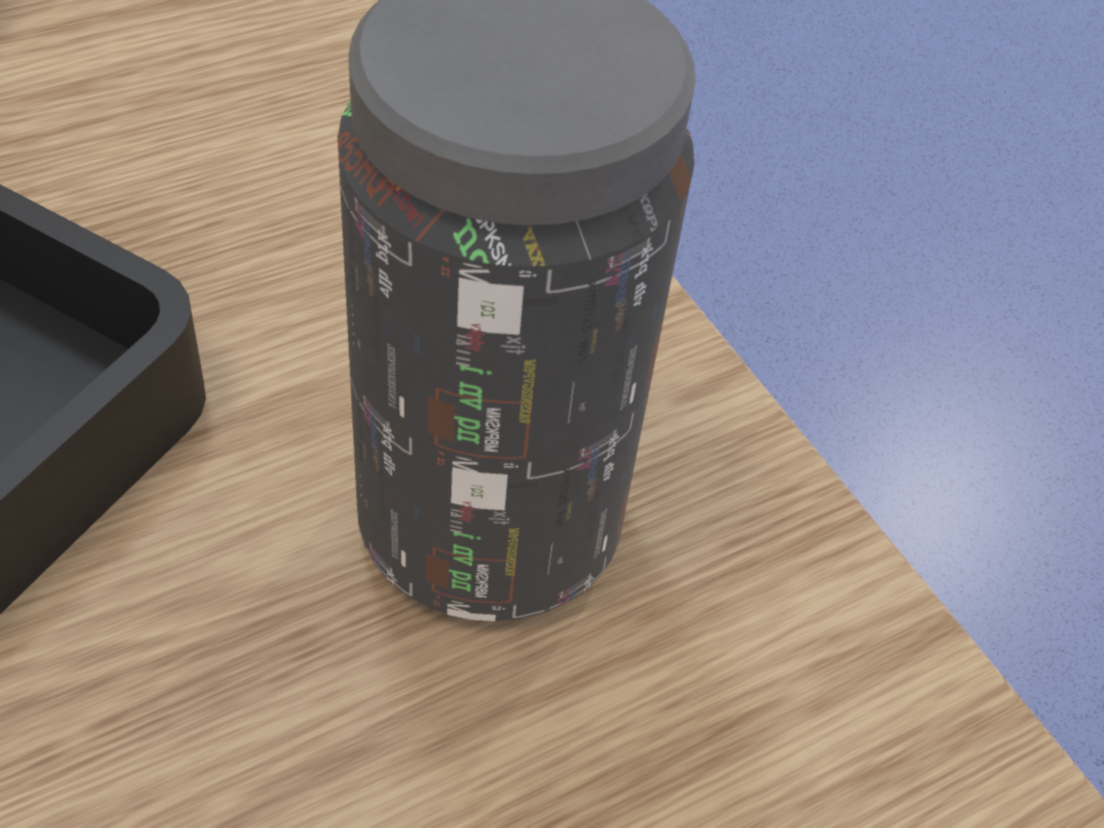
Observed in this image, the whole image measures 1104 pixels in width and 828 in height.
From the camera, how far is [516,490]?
0.285 meters

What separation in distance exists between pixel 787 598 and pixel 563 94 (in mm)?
155

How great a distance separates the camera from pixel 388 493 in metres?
0.301

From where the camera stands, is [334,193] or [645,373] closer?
[645,373]

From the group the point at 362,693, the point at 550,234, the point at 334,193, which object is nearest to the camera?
the point at 550,234

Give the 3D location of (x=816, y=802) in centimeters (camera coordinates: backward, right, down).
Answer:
(-30.7, 5.8, 8.5)

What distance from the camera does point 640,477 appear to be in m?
0.361

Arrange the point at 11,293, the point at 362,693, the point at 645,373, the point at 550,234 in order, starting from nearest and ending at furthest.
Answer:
the point at 550,234, the point at 645,373, the point at 362,693, the point at 11,293

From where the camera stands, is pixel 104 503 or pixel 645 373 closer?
pixel 645 373

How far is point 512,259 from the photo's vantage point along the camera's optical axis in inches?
9.26

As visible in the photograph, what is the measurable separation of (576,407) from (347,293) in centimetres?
5.0

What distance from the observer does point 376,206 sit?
241 mm

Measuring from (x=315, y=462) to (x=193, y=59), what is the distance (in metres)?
0.173

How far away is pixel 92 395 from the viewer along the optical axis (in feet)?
1.056

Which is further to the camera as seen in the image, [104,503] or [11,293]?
[11,293]

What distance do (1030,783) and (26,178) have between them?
321mm

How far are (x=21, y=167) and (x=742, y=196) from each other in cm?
103.3

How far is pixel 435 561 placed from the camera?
12.14 inches

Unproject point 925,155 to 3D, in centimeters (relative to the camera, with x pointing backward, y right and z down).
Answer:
(-144.2, 38.6, -26.7)

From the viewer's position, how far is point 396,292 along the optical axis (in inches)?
9.85

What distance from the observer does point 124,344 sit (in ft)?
1.216

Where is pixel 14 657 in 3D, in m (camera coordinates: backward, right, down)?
(-0.314, -0.121, 0.055)

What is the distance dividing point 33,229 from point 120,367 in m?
0.055
